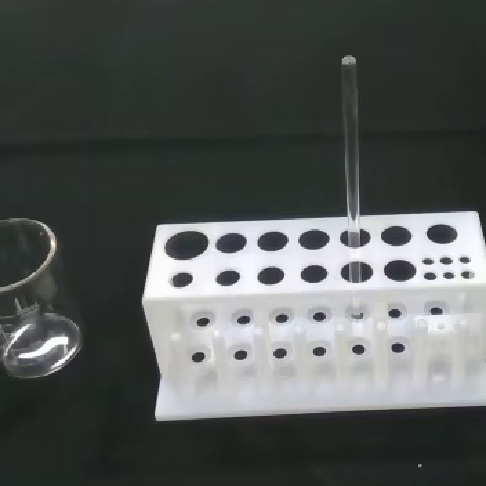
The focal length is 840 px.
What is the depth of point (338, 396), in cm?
58.1
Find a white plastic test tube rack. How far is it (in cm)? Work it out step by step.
Location: (264, 329)
Edge pixels: (315, 219), (324, 411)
Size in pixels = √((324 - 315)² + (411 - 219)²) = 192 px
Physical size ≈ 13.1 cm
Distance = focal length · physical size / size in pixels = 840 · 13.1 / 192 = 57.3 cm
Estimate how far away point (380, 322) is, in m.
0.562
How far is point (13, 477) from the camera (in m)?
0.547
